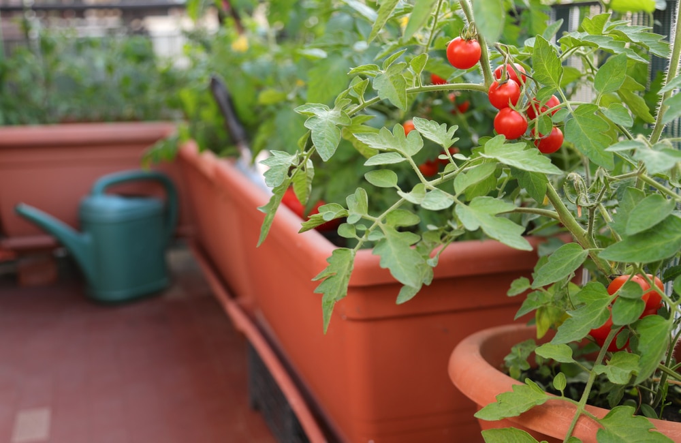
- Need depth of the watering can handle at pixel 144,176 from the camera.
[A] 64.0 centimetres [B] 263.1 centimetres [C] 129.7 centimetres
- B
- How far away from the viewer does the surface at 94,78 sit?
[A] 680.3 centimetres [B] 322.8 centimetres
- B
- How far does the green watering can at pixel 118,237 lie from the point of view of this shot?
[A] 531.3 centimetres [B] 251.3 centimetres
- B
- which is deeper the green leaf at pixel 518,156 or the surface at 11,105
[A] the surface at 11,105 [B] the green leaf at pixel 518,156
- A
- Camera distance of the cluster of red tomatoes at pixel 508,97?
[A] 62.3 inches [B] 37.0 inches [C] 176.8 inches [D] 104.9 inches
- B
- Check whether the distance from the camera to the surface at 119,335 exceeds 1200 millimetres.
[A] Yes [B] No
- A
